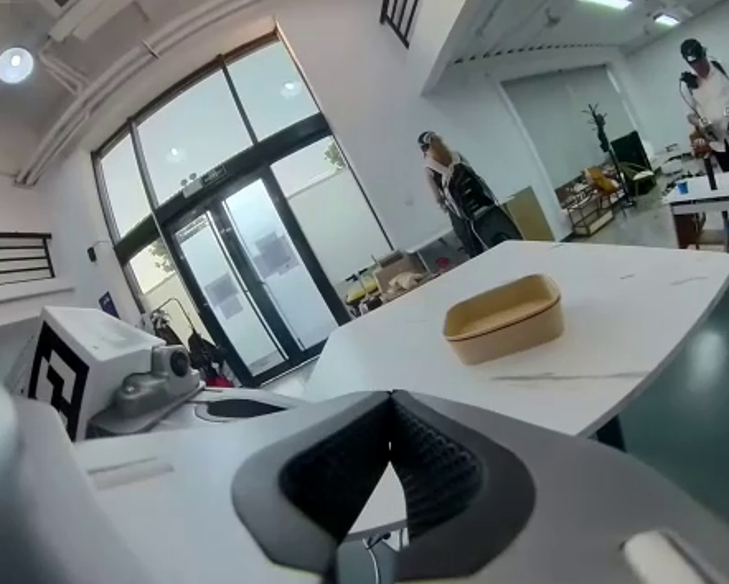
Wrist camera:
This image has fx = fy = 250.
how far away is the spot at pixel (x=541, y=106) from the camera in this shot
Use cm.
around 255.9 cm

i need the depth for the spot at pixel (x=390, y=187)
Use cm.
around 271.9 cm

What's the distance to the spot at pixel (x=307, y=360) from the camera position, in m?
around 3.276 m

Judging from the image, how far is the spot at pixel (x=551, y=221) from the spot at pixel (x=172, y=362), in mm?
around 3857 mm

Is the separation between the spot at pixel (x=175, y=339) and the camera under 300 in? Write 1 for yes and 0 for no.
1

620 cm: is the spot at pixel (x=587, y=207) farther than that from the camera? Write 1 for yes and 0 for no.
0

